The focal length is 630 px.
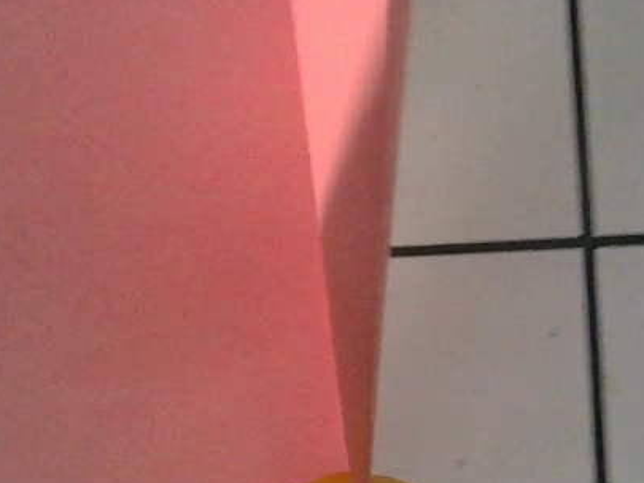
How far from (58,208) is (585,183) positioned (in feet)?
0.548

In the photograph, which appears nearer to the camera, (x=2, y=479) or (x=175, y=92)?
(x=2, y=479)

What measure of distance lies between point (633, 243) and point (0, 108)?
0.205 meters

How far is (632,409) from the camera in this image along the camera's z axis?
7.14 inches

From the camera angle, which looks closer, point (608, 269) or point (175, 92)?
point (608, 269)

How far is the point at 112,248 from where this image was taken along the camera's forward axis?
0.199 meters

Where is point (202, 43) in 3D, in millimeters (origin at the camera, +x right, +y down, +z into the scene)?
(-40, -67, 220)

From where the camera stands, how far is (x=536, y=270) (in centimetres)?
19.7

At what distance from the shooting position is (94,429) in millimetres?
186

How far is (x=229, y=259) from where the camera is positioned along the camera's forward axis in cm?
20.0

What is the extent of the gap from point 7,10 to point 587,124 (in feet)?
0.641

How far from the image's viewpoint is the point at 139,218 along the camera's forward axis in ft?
0.662

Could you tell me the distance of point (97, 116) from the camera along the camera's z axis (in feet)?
0.688

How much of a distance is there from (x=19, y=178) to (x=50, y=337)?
52 millimetres

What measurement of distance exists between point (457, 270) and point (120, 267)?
107mm

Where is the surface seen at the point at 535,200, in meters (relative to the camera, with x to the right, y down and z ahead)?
(0.069, -0.013, 0.201)

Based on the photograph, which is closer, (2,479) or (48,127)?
(2,479)

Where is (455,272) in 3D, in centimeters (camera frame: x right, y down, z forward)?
(4.4, 1.0, 20.5)

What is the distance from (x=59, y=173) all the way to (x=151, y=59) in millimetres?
49

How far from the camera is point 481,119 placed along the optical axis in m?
0.211

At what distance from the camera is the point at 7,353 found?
0.625 feet
